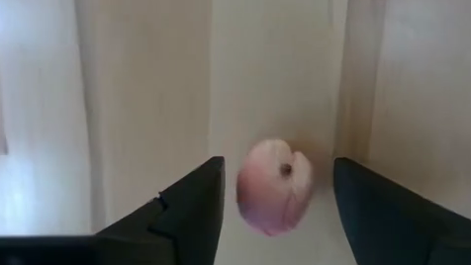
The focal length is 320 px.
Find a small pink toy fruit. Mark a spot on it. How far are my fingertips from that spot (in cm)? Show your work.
Where the fingertips would meet: at (281, 172), depth ≈ 11.0 cm
Small pink toy fruit: at (275, 185), depth ≈ 9.8 cm
Ahead = object depth - fingertip depth = 9.8 - 11.0 = -1.2 cm
Right of the fingertips ≈ -0.3 cm
Down from the fingertips ≈ 0.2 cm
Distance = sqrt(ahead^2 + right^2 + down^2) = sqrt((-1.2)^2 + (-0.3)^2 + 0.2^2) = 1.3 cm
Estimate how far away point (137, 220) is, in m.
0.06
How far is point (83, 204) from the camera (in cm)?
14.7
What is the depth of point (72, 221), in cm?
15.0
